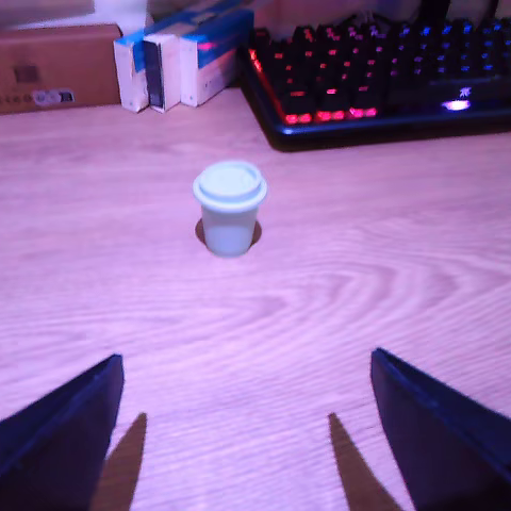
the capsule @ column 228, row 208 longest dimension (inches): 1.9
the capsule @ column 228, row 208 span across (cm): 3.1
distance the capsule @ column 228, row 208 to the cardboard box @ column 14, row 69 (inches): 9.0
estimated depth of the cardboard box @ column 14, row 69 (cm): 35.1
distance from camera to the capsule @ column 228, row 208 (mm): 225
